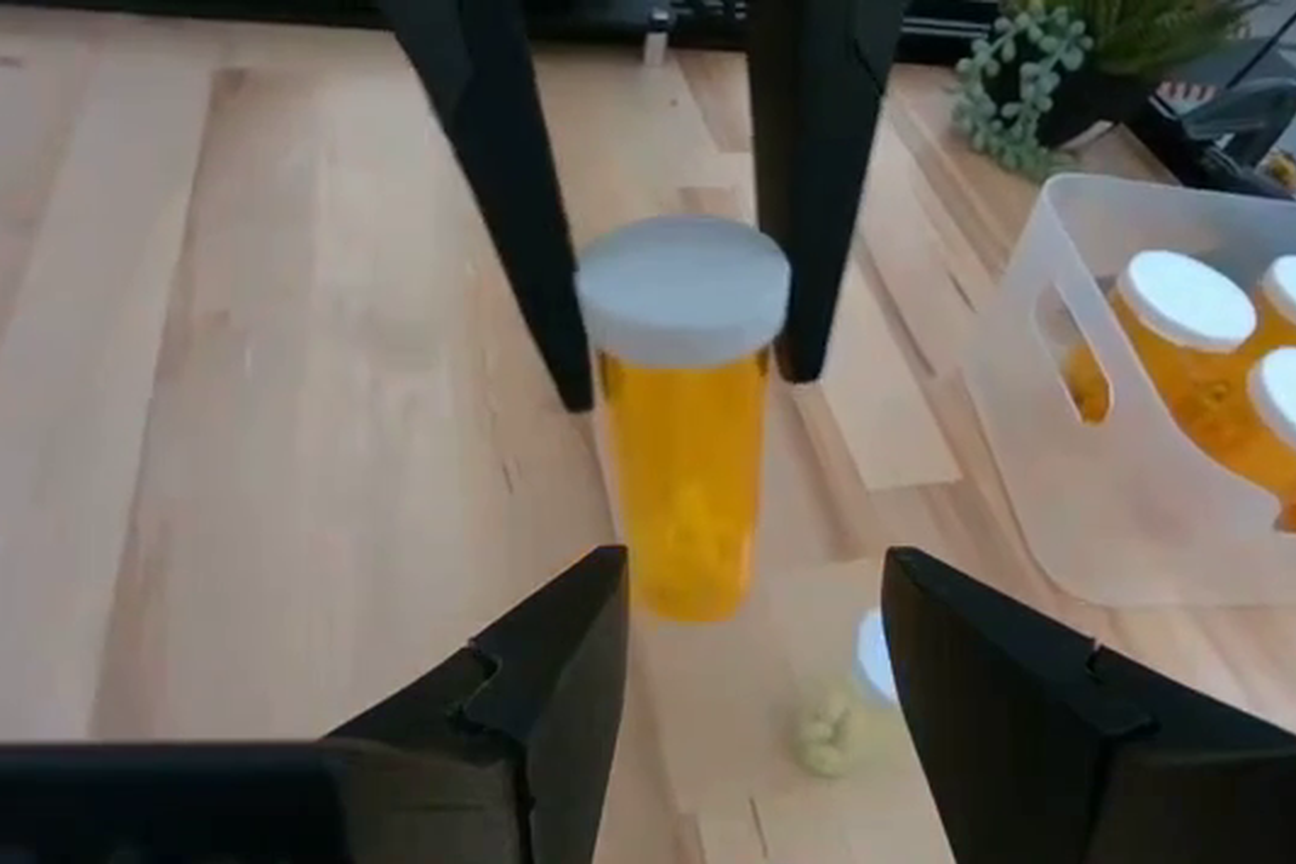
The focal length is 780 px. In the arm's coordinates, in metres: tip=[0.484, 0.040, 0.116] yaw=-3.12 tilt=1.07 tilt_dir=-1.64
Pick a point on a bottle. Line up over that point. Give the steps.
Bottle: at (683, 277)
Spot straight below the gripper: (656, 808)
Offset right in the picture ≈ -0.019 m, ignoring height (the point only appears right of the landing spot because of the viewpoint)
Offset up in the picture ≈ 0.016 m
Picture right, in the arm's axes = (cos(yaw), sin(yaw)) = (cos(-3.12), sin(-3.12)) = (-1.000, -0.022)
Picture up, in the arm's axes = (-sin(yaw), cos(yaw)) = (0.022, -1.000)
Move = offset right · picture right + offset up · picture up = -0.019 · (-1.000, -0.022) + 0.016 · (0.022, -1.000) = (0.019, -0.016) m
Goal = tip + move = (0.484, 0.040) + (0.019, -0.016) = (0.503, 0.024) m
Length of the move = √(0.019² + (-0.016)²) = 0.025 m
Lined up already (within 0.02 m)? 0.025 ≥ 0.02, so no
